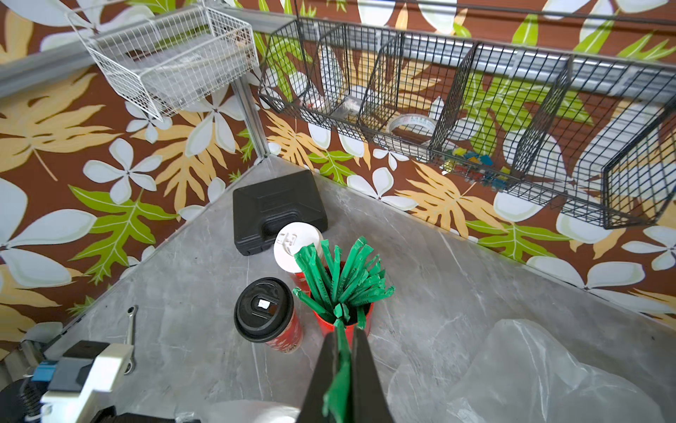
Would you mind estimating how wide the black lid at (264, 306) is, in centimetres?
~8.2 centimetres
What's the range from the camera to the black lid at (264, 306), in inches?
~13.9 inches
